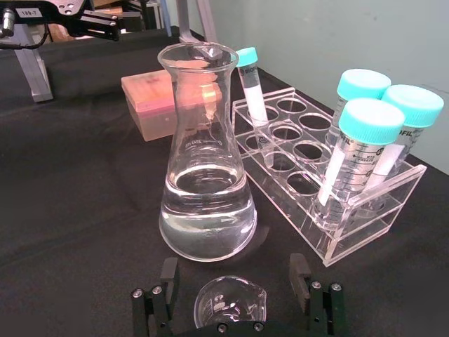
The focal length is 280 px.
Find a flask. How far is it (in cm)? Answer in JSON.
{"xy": [208, 175], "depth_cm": 18.3}
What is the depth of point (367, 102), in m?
0.166
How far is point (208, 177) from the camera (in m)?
0.184
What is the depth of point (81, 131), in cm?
35.7
